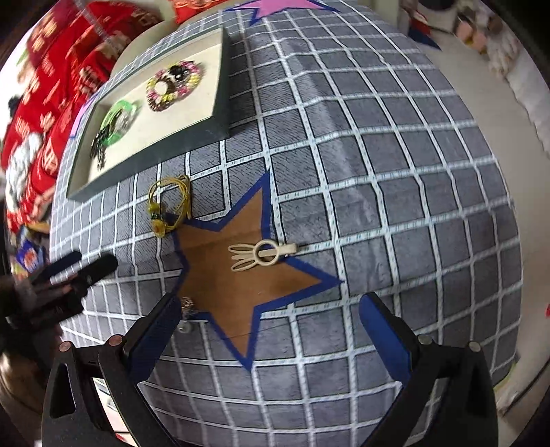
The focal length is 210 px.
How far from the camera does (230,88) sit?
0.631 feet

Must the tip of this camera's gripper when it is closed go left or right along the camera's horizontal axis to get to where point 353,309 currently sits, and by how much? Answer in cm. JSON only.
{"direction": "right", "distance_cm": 5.9}

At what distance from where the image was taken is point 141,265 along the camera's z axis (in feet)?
0.627

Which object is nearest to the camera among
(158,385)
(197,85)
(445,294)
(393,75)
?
(445,294)

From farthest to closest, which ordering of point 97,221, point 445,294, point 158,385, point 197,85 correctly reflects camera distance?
point 97,221 → point 197,85 → point 158,385 → point 445,294

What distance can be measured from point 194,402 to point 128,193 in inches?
9.75

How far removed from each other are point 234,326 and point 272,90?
223 millimetres

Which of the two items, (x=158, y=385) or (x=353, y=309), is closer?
(x=353, y=309)

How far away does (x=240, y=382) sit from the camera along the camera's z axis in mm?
150

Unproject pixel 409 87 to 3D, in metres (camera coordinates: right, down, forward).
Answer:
(0.147, -0.155, 0.143)

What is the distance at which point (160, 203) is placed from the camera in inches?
7.59

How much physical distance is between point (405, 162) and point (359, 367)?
0.166m

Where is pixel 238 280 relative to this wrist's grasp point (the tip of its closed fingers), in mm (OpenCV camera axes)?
(-25, -1, 32)

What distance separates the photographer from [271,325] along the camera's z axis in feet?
0.493

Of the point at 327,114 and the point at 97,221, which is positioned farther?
the point at 97,221

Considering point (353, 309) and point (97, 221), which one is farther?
point (97, 221)

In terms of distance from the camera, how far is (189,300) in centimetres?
16.9

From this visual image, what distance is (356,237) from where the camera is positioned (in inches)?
5.65

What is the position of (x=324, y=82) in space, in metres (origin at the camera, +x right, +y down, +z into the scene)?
(0.054, -0.151, 0.165)

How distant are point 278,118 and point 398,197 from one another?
12.4 cm

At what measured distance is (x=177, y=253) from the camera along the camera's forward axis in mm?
179

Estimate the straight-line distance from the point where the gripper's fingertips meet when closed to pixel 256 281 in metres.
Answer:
0.031

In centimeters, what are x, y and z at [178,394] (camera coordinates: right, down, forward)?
(-9.8, 17.2, 16.3)

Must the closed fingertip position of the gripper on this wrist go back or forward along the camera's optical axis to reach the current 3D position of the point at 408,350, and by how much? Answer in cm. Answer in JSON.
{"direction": "back", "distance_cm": 7.2}

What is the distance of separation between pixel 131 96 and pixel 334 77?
33.2cm

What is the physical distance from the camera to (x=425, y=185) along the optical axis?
13.3cm

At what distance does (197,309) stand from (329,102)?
0.220 metres
